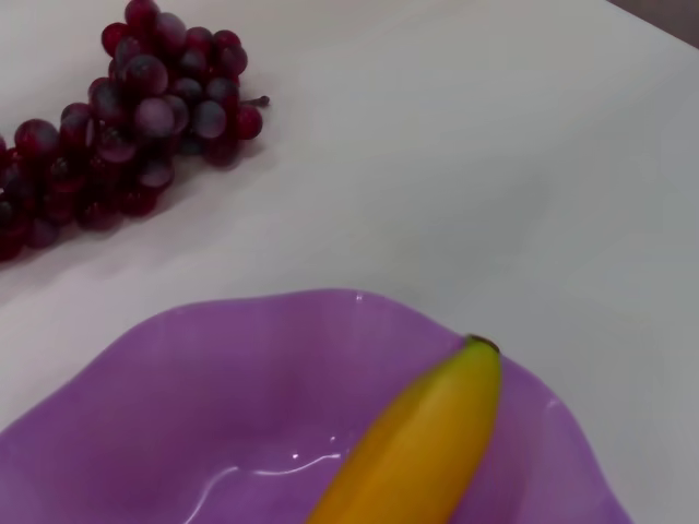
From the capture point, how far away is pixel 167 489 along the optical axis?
0.24m

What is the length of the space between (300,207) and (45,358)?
13.6 centimetres

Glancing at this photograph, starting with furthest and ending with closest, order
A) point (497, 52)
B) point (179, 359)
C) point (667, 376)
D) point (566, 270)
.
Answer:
point (497, 52), point (566, 270), point (667, 376), point (179, 359)

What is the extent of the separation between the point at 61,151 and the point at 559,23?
0.32m

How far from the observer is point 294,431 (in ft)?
0.85

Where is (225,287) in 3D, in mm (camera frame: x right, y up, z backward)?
(-61, -11, -306)

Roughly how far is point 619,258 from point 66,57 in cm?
33.5

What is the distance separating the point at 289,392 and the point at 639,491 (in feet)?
0.46

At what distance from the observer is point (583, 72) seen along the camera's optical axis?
0.41 metres

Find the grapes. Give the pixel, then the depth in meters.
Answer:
[131, 108], 0.300 meters

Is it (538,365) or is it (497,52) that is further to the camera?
(497,52)

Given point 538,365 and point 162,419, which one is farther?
point 538,365

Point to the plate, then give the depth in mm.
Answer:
(165, 393), 239 mm

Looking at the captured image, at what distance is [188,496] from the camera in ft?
0.81

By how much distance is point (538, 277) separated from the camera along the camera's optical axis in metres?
0.32

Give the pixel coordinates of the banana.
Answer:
(421, 448)

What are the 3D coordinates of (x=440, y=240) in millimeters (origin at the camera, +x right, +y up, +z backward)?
(42, 11, -328)

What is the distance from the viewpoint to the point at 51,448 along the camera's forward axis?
0.22 meters

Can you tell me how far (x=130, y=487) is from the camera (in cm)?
23.6

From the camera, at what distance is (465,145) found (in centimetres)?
36.8
